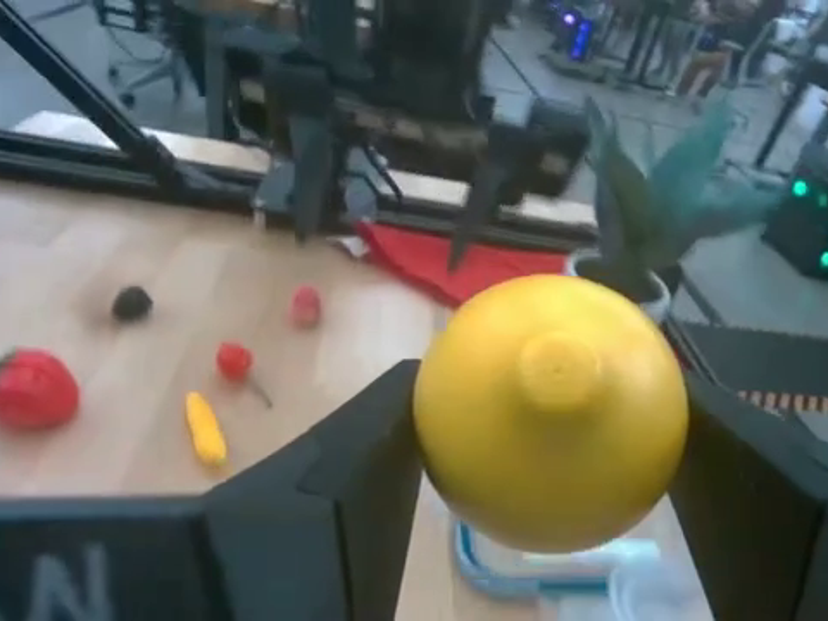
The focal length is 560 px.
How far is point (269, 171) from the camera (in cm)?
63.2
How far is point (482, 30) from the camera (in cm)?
26.5
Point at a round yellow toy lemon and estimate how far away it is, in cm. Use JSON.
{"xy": [551, 395], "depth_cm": 7.6}
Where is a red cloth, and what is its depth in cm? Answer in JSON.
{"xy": [409, 252], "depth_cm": 58.2}
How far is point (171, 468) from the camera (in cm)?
33.4
